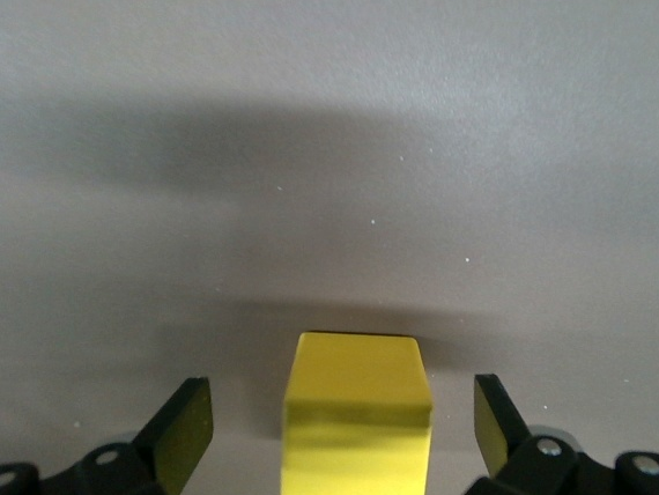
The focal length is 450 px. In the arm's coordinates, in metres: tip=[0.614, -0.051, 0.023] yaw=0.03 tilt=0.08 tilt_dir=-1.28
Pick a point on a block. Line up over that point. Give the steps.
Block: pixel (360, 411)
Spot straight below the gripper: (343, 385)
Offset right in the image ≈ 0.006 m
Offset up in the image ≈ 0.002 m
Image right, in the arm's axes = (cos(yaw), sin(yaw)) = (cos(0.03), sin(0.03)) = (1.000, 0.030)
Image up, in the arm's axes = (-sin(yaw), cos(yaw)) = (-0.030, 1.000)
Move = offset right × image right + offset up × image up = 0.006 × (1.000, 0.030) + 0.002 × (-0.030, 1.000) = (0.006, 0.002) m
Target = tip + move = (0.614, -0.051) + (0.006, 0.002) = (0.620, -0.049) m
Length of the move = √(0.006² + 0.002²) = 0.006 m
Lined up already (within 0.02 m)? 0.006 < 0.02, so yes
